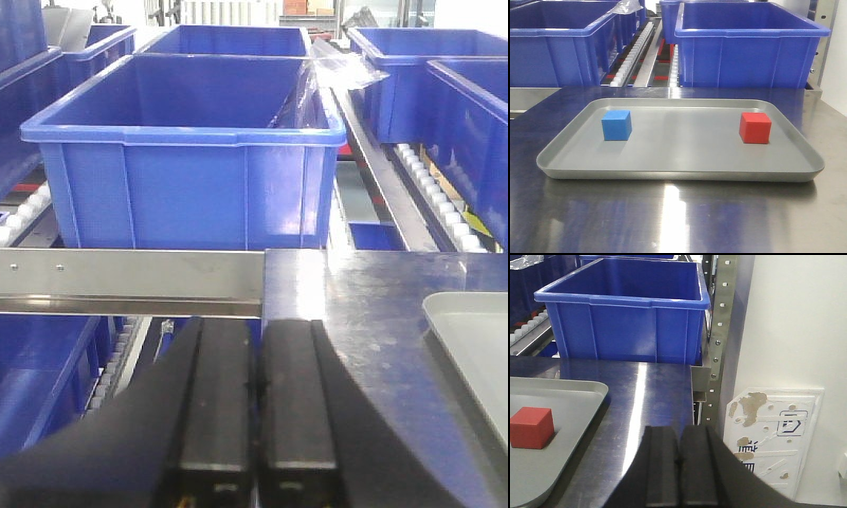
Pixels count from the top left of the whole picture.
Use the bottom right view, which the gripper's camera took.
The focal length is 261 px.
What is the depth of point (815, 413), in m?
0.900
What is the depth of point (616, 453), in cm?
31.6
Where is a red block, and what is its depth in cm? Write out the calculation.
Position in the image: (530, 428)
Opposite edges: (532, 407), (532, 448)
Size in pixels = 448 - 407 = 41 px
Real size ≈ 5.0 cm
Depth = focal length · real size / size in pixels = 261 · 5.0 / 41 = 31.8 cm
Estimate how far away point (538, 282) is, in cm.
89.6
